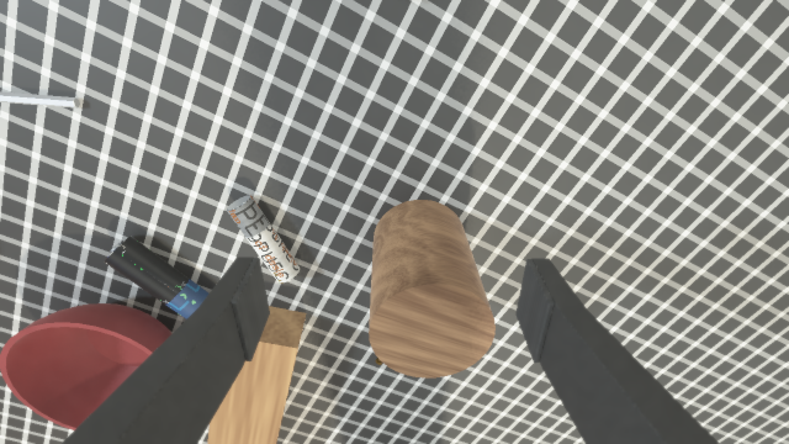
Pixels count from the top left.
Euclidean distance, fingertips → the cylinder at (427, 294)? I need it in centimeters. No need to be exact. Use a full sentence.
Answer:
From the fingertips, the distance to the cylinder at (427, 294) comes to 5 cm.
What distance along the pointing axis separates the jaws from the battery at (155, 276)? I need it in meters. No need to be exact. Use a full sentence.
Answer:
Along where the gripper points, the separation between its tips and the battery at (155, 276) is 0.09 m.
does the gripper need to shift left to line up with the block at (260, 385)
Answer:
yep
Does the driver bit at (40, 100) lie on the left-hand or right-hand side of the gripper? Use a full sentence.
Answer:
Measured against the claw, the driver bit at (40, 100) lies left.
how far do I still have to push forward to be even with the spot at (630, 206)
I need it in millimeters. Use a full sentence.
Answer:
The remaining forward travel before the fingers are even with the spot at (630, 206) is 108 mm.
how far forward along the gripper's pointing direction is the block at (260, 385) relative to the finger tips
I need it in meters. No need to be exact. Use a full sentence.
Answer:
The remaining forward travel before the fingers are even with the block at (260, 385) is 0.07 m.
